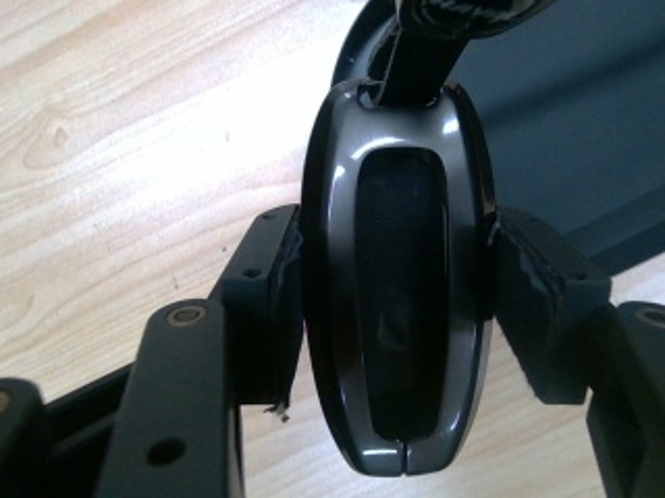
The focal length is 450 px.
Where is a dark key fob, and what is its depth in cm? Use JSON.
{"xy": [400, 206], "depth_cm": 10.0}
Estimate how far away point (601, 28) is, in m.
0.205
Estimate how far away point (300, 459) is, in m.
0.245
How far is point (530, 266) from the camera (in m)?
0.088
